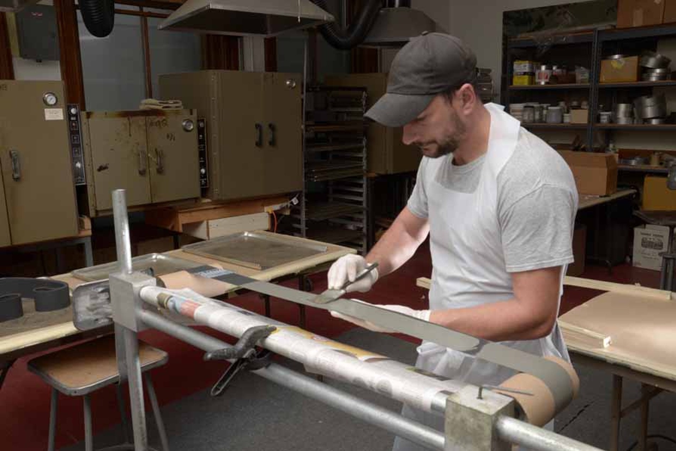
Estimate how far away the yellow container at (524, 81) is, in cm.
572.7
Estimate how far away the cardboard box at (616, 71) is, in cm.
509.4
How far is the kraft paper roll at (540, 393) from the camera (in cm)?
64.5
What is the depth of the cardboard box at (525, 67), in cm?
570.7
